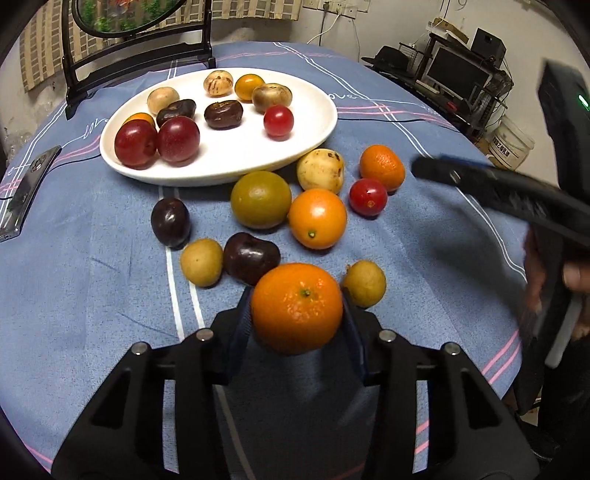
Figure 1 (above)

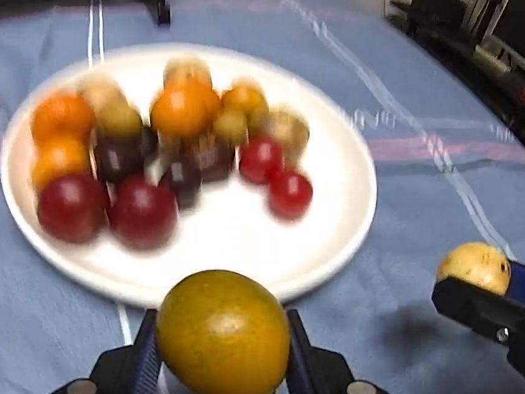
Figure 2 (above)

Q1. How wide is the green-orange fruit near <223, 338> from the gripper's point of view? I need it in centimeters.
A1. About 3.9 centimeters

